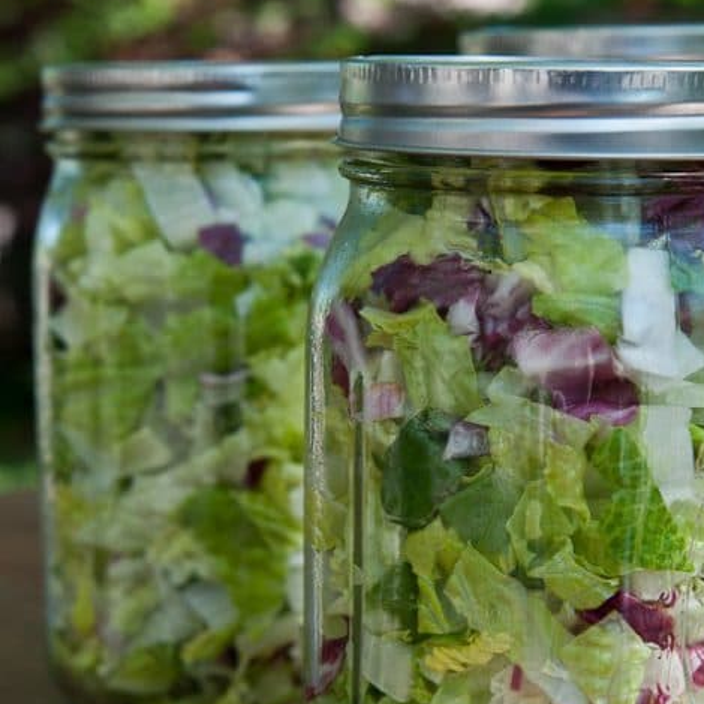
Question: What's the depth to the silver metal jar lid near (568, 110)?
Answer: It's 0.503 meters away.

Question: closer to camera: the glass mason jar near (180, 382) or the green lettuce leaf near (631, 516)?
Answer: The nearer one is the green lettuce leaf.

